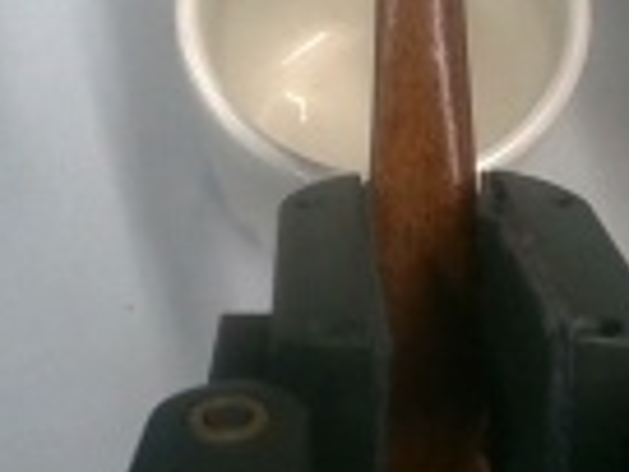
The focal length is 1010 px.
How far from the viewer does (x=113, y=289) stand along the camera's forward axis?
0.21 m

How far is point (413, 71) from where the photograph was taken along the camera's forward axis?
0.10m

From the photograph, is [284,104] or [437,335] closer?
[437,335]

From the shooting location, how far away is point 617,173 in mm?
217

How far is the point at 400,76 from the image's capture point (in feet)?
0.31

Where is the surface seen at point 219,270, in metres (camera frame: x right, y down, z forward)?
(-0.020, 0.007, 0.211)

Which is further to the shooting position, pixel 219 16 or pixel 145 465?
pixel 219 16

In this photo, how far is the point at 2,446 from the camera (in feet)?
0.66

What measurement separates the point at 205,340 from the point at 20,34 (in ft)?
0.27

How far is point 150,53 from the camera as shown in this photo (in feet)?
0.73

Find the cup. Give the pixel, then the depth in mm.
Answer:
(284, 34), 202 mm

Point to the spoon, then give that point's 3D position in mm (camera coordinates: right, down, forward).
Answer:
(423, 67), at (10, -16, 95)

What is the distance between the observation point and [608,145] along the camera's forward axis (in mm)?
219

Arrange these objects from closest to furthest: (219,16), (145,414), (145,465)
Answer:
(145,465) → (219,16) → (145,414)

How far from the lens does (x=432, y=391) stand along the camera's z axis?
0.09 metres

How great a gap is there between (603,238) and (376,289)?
21 mm

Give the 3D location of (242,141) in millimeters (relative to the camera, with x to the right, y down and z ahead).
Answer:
(-10, -14, 146)

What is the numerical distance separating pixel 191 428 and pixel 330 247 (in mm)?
23

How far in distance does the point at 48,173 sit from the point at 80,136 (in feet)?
0.04
